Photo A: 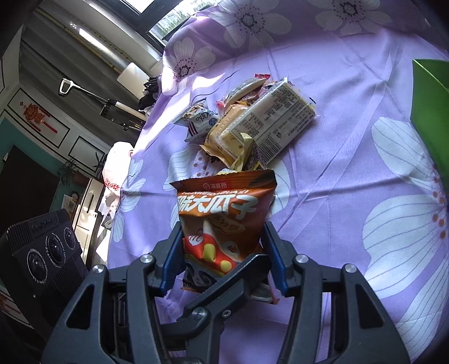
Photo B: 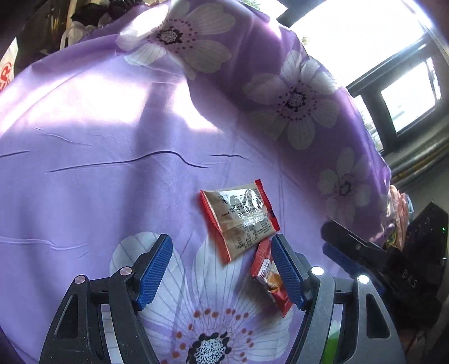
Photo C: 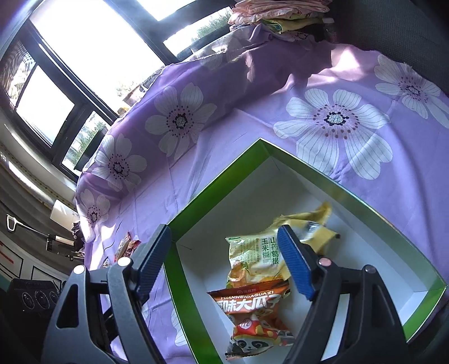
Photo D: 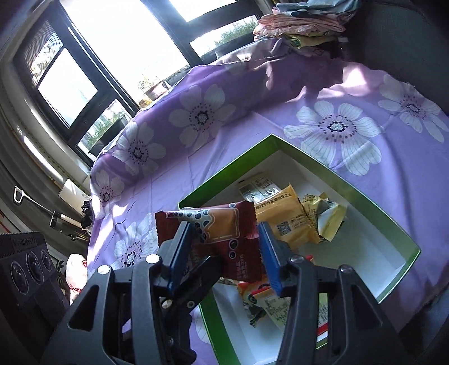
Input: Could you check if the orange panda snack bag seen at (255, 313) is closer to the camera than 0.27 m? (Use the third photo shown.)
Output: Yes
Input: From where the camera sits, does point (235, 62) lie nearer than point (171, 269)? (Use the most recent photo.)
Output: No
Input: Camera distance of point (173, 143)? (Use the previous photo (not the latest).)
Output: Approximately 0.530 m
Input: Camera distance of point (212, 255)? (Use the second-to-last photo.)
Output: Approximately 0.240 m
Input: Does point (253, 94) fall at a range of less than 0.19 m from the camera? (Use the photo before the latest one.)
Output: No
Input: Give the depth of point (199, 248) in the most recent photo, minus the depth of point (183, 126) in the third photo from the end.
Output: -0.054 m
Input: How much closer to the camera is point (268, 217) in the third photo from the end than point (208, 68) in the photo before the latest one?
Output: 0.235 m
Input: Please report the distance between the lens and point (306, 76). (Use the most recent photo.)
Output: Approximately 0.455 m
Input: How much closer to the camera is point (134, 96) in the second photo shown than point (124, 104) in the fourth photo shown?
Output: 0.860 m
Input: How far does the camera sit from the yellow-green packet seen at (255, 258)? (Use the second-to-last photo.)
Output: Approximately 0.173 m
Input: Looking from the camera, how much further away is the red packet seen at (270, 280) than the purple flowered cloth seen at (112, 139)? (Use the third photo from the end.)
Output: Approximately 0.031 m
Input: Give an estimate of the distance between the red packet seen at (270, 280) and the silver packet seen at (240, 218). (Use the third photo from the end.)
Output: Approximately 0.073 m
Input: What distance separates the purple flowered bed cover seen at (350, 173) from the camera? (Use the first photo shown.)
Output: Approximately 0.118 m
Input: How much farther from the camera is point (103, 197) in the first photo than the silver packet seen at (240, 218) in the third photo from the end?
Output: 0.657 m
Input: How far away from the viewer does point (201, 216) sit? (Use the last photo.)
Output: Approximately 0.124 m
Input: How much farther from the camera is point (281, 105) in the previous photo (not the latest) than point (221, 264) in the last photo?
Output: 0.247 m
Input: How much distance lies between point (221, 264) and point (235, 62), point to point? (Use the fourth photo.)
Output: Approximately 0.589 m
